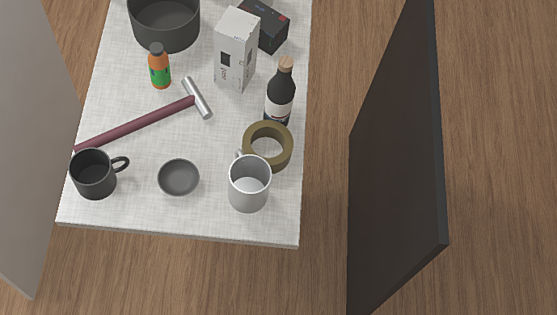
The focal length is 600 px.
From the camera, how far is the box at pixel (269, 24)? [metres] 1.40m
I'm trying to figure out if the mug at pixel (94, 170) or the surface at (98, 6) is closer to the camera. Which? the mug at pixel (94, 170)
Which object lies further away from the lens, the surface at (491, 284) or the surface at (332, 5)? the surface at (332, 5)
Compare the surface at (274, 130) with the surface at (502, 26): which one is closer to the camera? the surface at (274, 130)
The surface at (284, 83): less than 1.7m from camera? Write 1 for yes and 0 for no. 1
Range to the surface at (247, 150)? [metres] 1.28m
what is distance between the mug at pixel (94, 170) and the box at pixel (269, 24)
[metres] 0.52m
